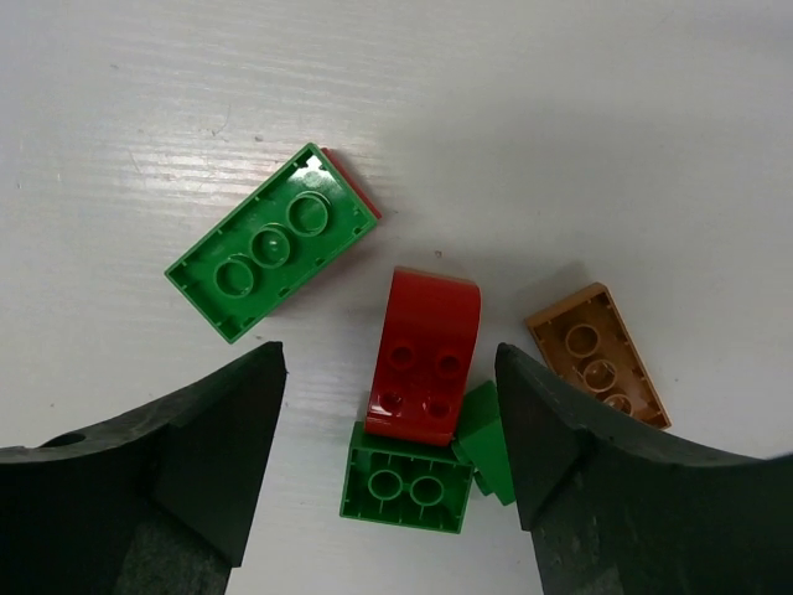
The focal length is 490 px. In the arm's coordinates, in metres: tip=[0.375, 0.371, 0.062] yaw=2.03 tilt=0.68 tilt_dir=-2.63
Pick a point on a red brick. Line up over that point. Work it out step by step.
Red brick: at (425, 360)
Spot straight below the gripper: (392, 341)
Error right in the image: about 0.011 m
Error up in the image: about -0.007 m
Image right, in the arm's axes = (cos(yaw), sin(yaw)) = (cos(2.03), sin(2.03)) = (-0.443, 0.896)
Image up, in the arm's axes = (-sin(yaw), cos(yaw)) = (-0.896, -0.443)
Move = error right * image right + error up * image up = 0.011 * (-0.443, 0.896) + (-0.007) * (-0.896, -0.443) = (0.001, 0.013) m
Goal = tip + move = (0.375, 0.371) + (0.001, 0.013) = (0.376, 0.384) m
Distance to move = sqrt(0.001^2 + 0.013^2) = 0.013 m
Lined up to begin with (within 0.02 m)? 0.013 < 0.02, so yes
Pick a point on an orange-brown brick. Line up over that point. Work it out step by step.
Orange-brown brick: at (597, 353)
Spot straight below the gripper: (392, 341)
Error right in the image: about 0.076 m
Error up in the image: about -0.011 m
Image right, in the arm's axes = (cos(yaw), sin(yaw)) = (cos(2.03), sin(2.03)) = (-0.443, 0.896)
Image up, in the arm's axes = (-sin(yaw), cos(yaw)) = (-0.896, -0.443)
Move = error right * image right + error up * image up = 0.076 * (-0.443, 0.896) + (-0.011) * (-0.896, -0.443) = (-0.024, 0.073) m
Goal = tip + move = (0.375, 0.371) + (-0.024, 0.073) = (0.351, 0.444) m
Distance to move = sqrt((-0.024)^2 + 0.073^2) = 0.077 m
Lined up to begin with (within 0.02 m)? 0.077 >= 0.02, so no
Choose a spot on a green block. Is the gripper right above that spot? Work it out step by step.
Green block: at (409, 487)
Spot straight below the gripper: (392, 341)
Error right in the image: about 0.005 m
Error up in the image: about -0.060 m
Image right, in the arm's axes = (cos(yaw), sin(yaw)) = (cos(2.03), sin(2.03)) = (-0.443, 0.896)
Image up, in the arm's axes = (-sin(yaw), cos(yaw)) = (-0.896, -0.443)
Move = error right * image right + error up * image up = 0.005 * (-0.443, 0.896) + (-0.060) * (-0.896, -0.443) = (0.052, 0.031) m
Goal = tip + move = (0.375, 0.371) + (0.052, 0.031) = (0.427, 0.402) m
Distance to move = sqrt(0.052^2 + 0.031^2) = 0.061 m
Lined up (within 0.02 m)? 0.061 >= 0.02, so no
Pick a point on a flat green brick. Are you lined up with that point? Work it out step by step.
Flat green brick: at (270, 258)
Spot straight below the gripper: (392, 341)
Error right in the image: about -0.040 m
Error up in the image: about 0.028 m
Image right, in the arm's axes = (cos(yaw), sin(yaw)) = (cos(2.03), sin(2.03)) = (-0.443, 0.896)
Image up, in the arm's axes = (-sin(yaw), cos(yaw)) = (-0.896, -0.443)
Move = error right * image right + error up * image up = -0.040 * (-0.443, 0.896) + 0.028 * (-0.896, -0.443) = (-0.007, -0.048) m
Goal = tip + move = (0.375, 0.371) + (-0.007, -0.048) = (0.368, 0.323) m
Distance to move = sqrt((-0.007)^2 + (-0.048)^2) = 0.049 m
Lined up (within 0.02 m)? 0.049 >= 0.02, so no
